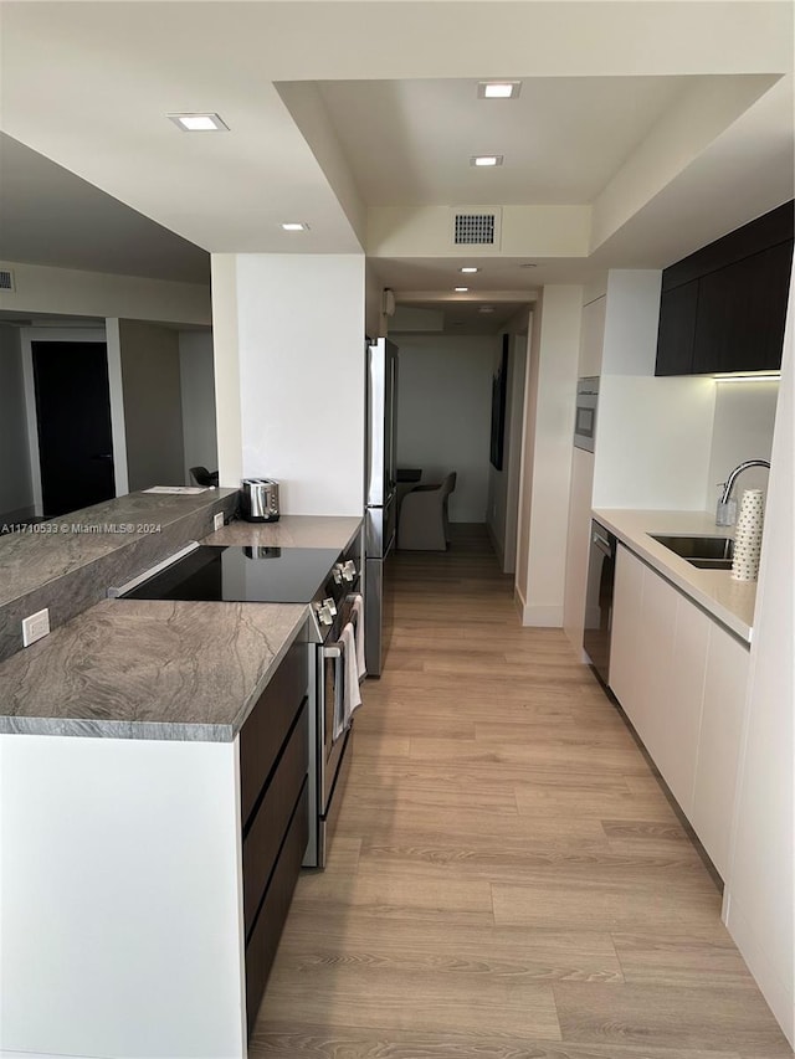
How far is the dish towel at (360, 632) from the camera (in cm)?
286.5
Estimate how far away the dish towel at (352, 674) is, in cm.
248.8
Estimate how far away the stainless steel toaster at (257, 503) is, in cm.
348.8
